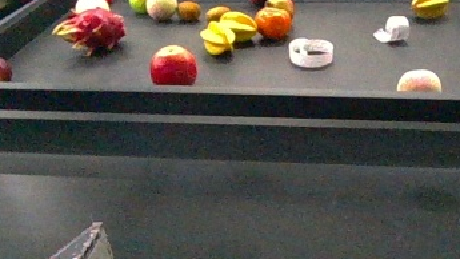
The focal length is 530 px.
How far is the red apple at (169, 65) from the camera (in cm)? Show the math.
True size ≈ 9.1 cm
Opposite edges: (150, 65), (196, 65)
Size in pixels = 196 − 150 = 46 px
Distance = focal length × true size / size in pixels = 530 × 9.1 / 46 = 104.8 cm
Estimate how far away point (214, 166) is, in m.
0.846
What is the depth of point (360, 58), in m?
1.179
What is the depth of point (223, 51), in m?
1.203
